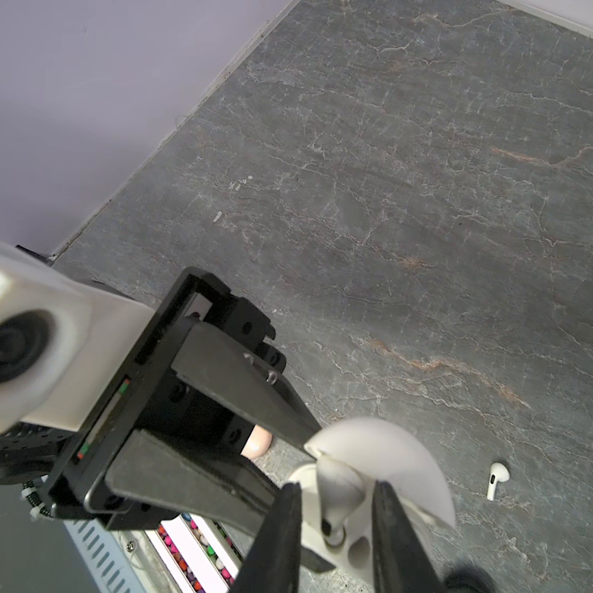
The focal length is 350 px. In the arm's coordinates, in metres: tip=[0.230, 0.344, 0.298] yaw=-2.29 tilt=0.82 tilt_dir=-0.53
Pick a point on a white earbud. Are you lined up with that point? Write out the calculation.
White earbud: at (338, 479)
Going straight down, the gripper lands at: (336, 503)
Offset right in the picture ≈ 0.000 m
Offset up in the picture ≈ 0.006 m
Picture right, in the arm's axes = (cos(yaw), sin(yaw)) = (cos(-2.29), sin(-2.29)) = (-0.659, -0.752)
Picture up, in the arm's axes = (-sin(yaw), cos(yaw)) = (0.752, -0.659)
Move = offset right × picture right + offset up × picture up = 0.000 × (-0.659, -0.752) + 0.006 × (0.752, -0.659) = (0.005, -0.004) m
Goal = tip + move = (0.230, 0.344) + (0.005, -0.004) = (0.235, 0.340) m
Distance to move = √(0.005² + (-0.004)²) = 0.006 m
Lined up (within 0.02 m)? 0.006 < 0.02, so yes
